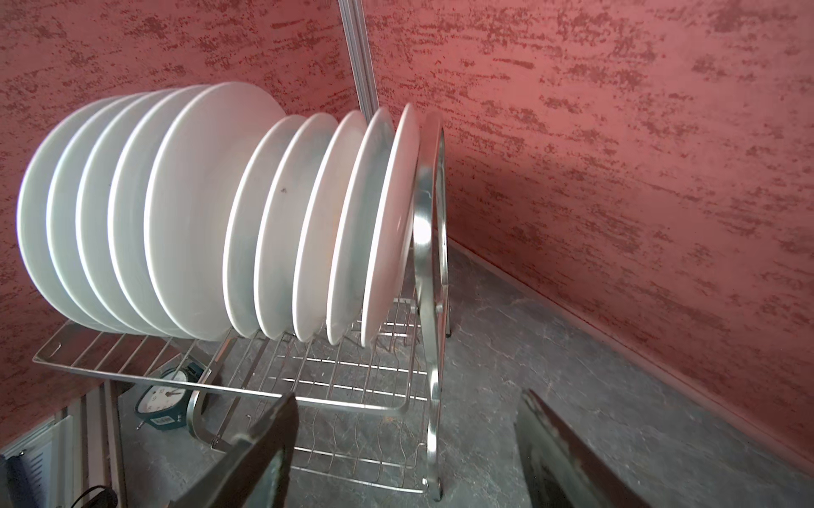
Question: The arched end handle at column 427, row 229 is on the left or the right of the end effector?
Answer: right

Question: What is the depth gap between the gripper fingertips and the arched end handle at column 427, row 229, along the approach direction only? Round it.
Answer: ~10 cm

